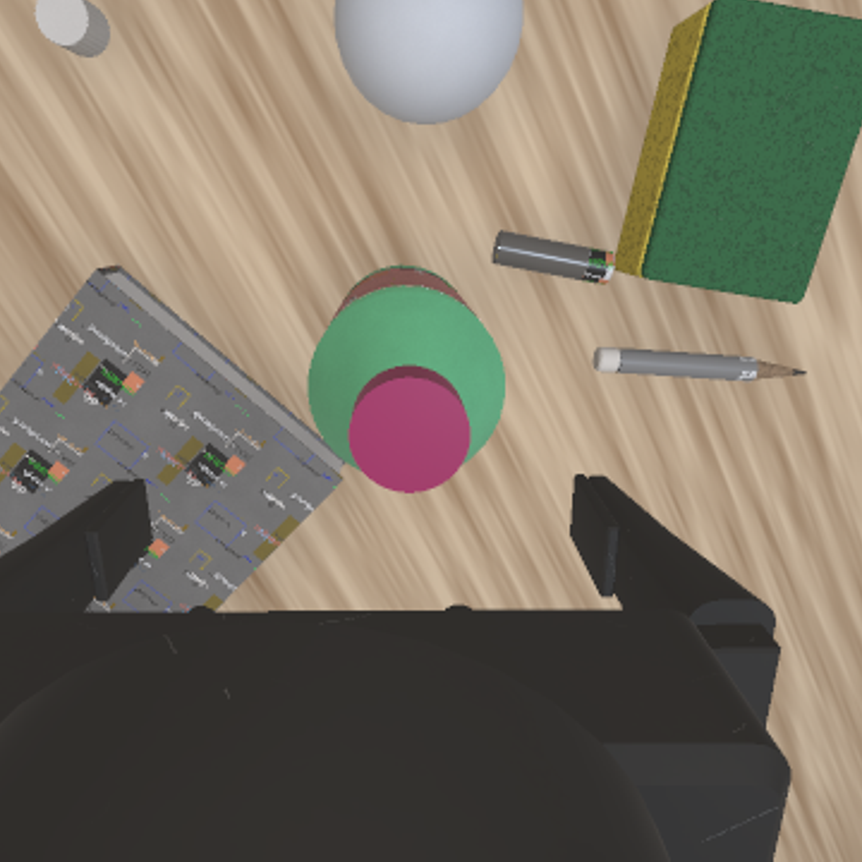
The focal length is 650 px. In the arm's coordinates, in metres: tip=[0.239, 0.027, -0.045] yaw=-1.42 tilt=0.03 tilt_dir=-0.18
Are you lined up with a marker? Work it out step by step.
Marker: pixel (686, 365)
Where the gripper would land: (366, 448)
Offset right in the picture ≈ 0.137 m
Offset up in the picture ≈ -0.004 m
Picture right, in the arm's axes = (cos(yaw), sin(yaw)) = (cos(-1.42), sin(-1.42)) = (0.150, -0.989)
Picture up, in the arm's axes = (-sin(yaw), cos(yaw)) = (0.989, 0.150)
Move = offset right * picture right + offset up * picture up = 0.137 * (0.150, -0.989) + (-0.004) * (0.989, 0.150) = (0.017, -0.136) m
Goal = tip + move = (0.239, 0.027) + (0.017, -0.136) = (0.256, -0.109) m
Length of the move = sqrt(0.017^2 + (-0.136)^2) = 0.137 m
Lined up (within 0.02 m)? 0.137 >= 0.02, so no
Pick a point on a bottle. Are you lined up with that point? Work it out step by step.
Bottle: pixel (405, 403)
Where the gripper would land: (366, 448)
Offset right in the picture ≈ 0.011 m
Offset up in the picture ≈ 0.019 m
Picture right, in the arm's axes = (cos(yaw), sin(yaw)) = (cos(-1.42), sin(-1.42)) = (0.150, -0.989)
Picture up, in the arm's axes = (-sin(yaw), cos(yaw)) = (0.989, 0.150)
Move = offset right * picture right + offset up * picture up = 0.011 * (0.150, -0.989) + 0.019 * (0.989, 0.150) = (0.020, -0.008) m
Goal = tip + move = (0.239, 0.027) + (0.020, -0.008) = (0.259, 0.019) m
Length of the move = sqrt(0.020^2 + (-0.008)^2) = 0.022 m
Lined up (within 0.02 m)? 0.022 >= 0.02, so no
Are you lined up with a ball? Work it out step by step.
Ball: pixel (427, 25)
Where the gripper would land: (366, 448)
Offset right in the picture ≈ 0.019 m
Offset up in the picture ≈ 0.118 m
Picture right, in the arm's axes = (cos(yaw), sin(yaw)) = (cos(-1.42), sin(-1.42)) = (0.150, -0.989)
Picture up, in the arm's axes = (-sin(yaw), cos(yaw)) = (0.989, 0.150)
Move = offset right * picture right + offset up * picture up = 0.019 * (0.150, -0.989) + 0.118 * (0.989, 0.150) = (0.120, -0.001) m
Goal = tip + move = (0.239, 0.027) + (0.120, -0.001) = (0.359, 0.026) m
Length of the move = sqrt(0.120^2 + (-0.001)^2) = 0.120 m
Lined up (within 0.02 m)? 0.120 >= 0.02, so no
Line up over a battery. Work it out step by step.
Battery: pixel (554, 257)
Where the gripper would land: (366, 448)
Offset right in the picture ≈ 0.075 m
Offset up in the picture ≈ 0.044 m
Picture right, in the arm's axes = (cos(yaw), sin(yaw)) = (cos(-1.42), sin(-1.42)) = (0.150, -0.989)
Picture up, in the arm's axes = (-sin(yaw), cos(yaw)) = (0.989, 0.150)
Move = offset right * picture right + offset up * picture up = 0.075 * (0.150, -0.989) + 0.044 * (0.989, 0.150) = (0.055, -0.068) m
Goal = tip + move = (0.239, 0.027) + (0.055, -0.068) = (0.294, -0.041) m
Length of the move = sqrt(0.055^2 + (-0.068)^2) = 0.087 m
Lined up to begin with (within 0.02 m)? 0.087 >= 0.02, so no
